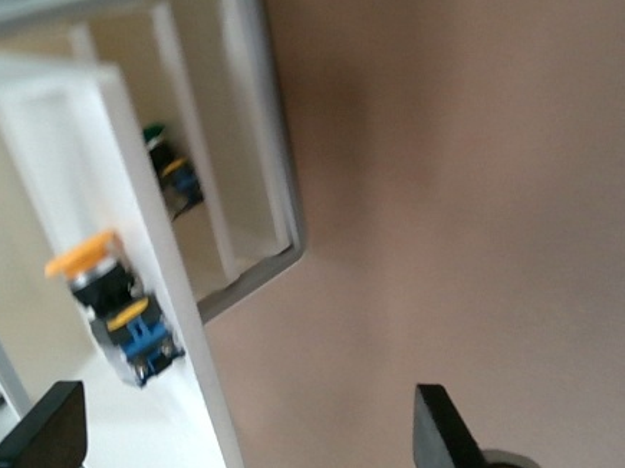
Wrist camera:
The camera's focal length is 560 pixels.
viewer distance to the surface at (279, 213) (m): 0.530
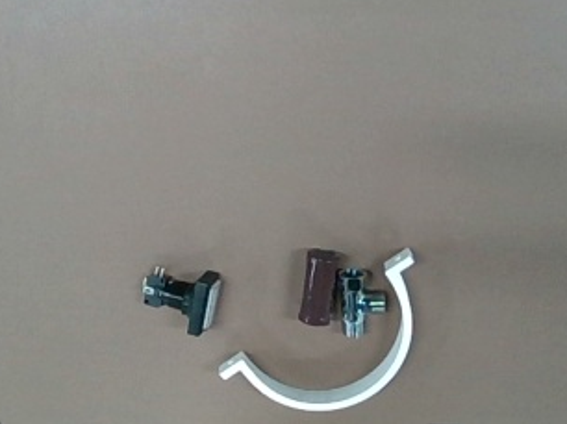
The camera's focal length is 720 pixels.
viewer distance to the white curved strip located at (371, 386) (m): 0.639
